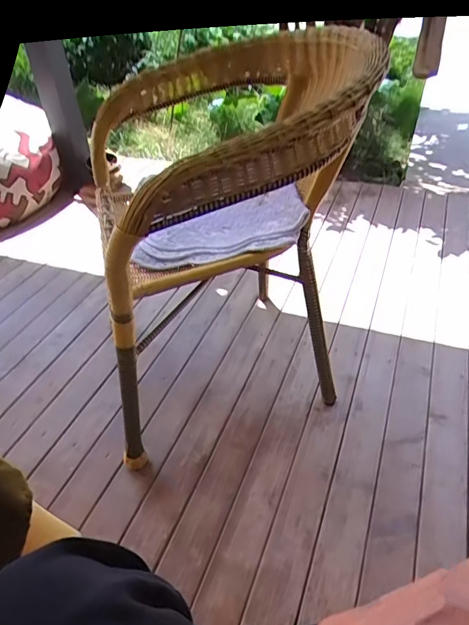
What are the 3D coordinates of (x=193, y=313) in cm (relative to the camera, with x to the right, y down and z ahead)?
(-11.5, 0.4, 132.7)

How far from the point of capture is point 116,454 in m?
0.989

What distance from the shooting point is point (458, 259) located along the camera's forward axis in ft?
5.223

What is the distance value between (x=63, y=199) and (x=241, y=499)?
156.7cm

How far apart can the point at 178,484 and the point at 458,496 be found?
53.8 centimetres

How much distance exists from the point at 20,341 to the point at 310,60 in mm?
1027

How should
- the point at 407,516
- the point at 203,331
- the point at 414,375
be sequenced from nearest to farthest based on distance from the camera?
the point at 407,516
the point at 414,375
the point at 203,331

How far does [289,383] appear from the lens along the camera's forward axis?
114.2 cm

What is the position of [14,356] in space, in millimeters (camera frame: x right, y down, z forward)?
(-606, 121, 1309)

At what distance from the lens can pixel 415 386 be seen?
1.070 meters

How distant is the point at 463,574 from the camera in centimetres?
18.5

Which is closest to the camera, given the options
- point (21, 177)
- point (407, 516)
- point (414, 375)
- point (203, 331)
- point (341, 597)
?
point (341, 597)

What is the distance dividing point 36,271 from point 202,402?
76.1 centimetres

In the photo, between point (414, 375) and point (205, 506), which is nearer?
point (205, 506)

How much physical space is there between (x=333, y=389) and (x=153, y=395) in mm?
407

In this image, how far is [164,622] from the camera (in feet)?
0.974

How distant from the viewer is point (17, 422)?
3.631 ft

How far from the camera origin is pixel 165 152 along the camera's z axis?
2.681 metres

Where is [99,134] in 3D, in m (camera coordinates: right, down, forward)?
(-0.301, -0.399, 1.062)

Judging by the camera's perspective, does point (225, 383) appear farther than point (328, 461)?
Yes

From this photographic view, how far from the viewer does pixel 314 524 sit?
2.809ft

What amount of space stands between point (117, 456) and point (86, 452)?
0.233ft

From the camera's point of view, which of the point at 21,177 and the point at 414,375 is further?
the point at 21,177
